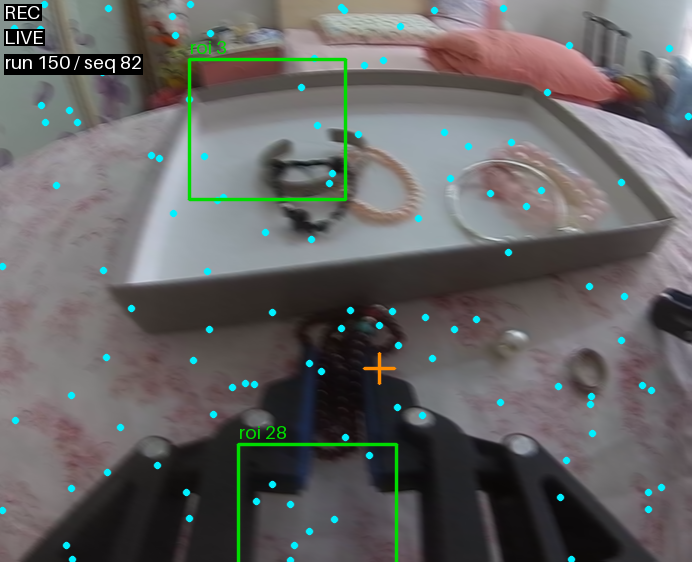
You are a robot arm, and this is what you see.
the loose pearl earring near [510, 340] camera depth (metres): 0.124
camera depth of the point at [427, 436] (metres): 0.072
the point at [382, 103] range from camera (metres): 0.261
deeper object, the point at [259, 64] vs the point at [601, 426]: point at [259, 64]
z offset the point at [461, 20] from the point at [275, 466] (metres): 1.450
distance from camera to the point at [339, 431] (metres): 0.108
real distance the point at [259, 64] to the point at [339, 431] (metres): 1.871
